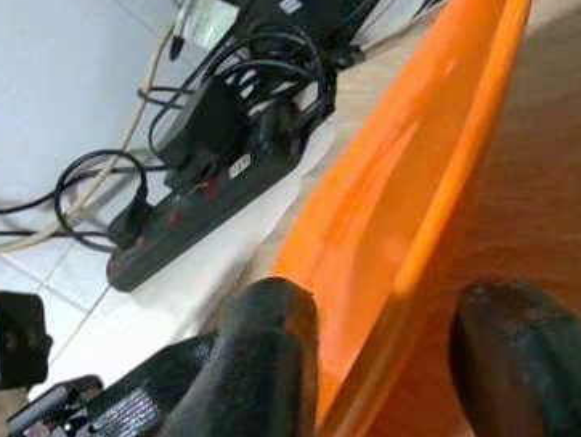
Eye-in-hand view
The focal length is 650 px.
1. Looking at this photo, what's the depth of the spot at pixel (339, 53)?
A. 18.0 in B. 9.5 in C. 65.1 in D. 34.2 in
A. 18.0 in
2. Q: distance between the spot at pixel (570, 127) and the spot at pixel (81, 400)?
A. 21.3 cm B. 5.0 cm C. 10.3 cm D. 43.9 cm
A. 21.3 cm
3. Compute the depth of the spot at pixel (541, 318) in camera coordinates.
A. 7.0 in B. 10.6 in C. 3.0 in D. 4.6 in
C. 3.0 in
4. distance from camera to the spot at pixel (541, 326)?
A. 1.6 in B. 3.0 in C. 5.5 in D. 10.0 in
B. 3.0 in
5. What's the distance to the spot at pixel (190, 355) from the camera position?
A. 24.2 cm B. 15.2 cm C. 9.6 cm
A. 24.2 cm
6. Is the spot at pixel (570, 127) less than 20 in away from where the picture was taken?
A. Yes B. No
A. Yes
